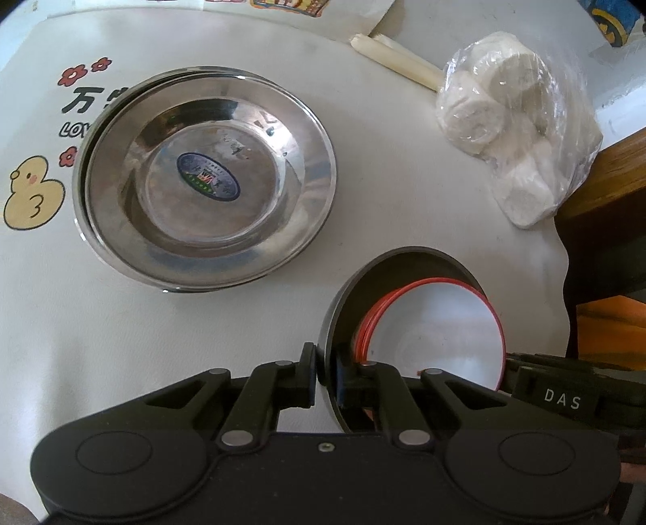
whats closer to the camera point (243, 269) or point (282, 356)
The nearer one is point (243, 269).

Point (527, 329) is how far from the camera?
Looks like 11.2 in.

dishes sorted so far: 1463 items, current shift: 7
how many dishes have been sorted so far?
1463 items have been sorted so far.

Give me the depth of the tabletop at (201, 330).
Roughly 6.8 in.

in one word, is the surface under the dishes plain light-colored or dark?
light

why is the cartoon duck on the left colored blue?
the cartoon duck is actually yellow, not blue.

Camera-wise, point (438, 69) or point (502, 63), which is closer?
point (502, 63)

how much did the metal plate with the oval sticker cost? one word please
unknown

